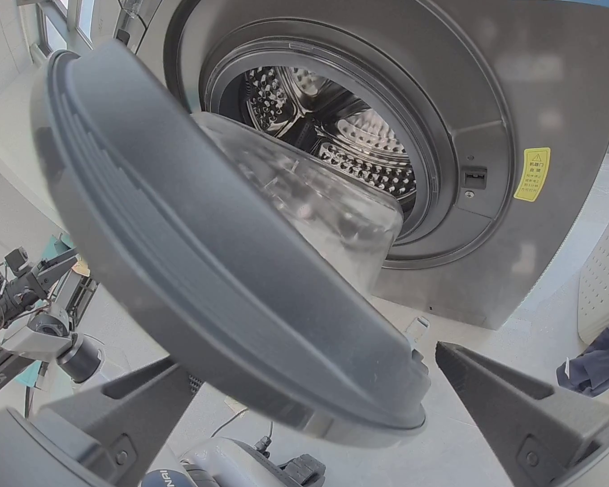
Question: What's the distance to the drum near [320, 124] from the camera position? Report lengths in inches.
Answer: approx. 23.4 in

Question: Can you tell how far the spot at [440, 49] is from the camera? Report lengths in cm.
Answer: approx. 9.5 cm

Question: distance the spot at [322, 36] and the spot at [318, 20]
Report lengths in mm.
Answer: approx. 12 mm

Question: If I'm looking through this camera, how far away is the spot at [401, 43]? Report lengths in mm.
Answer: approx. 107 mm

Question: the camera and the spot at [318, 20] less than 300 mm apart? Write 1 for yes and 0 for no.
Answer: 1

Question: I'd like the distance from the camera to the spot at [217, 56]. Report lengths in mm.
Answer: approx. 185 mm

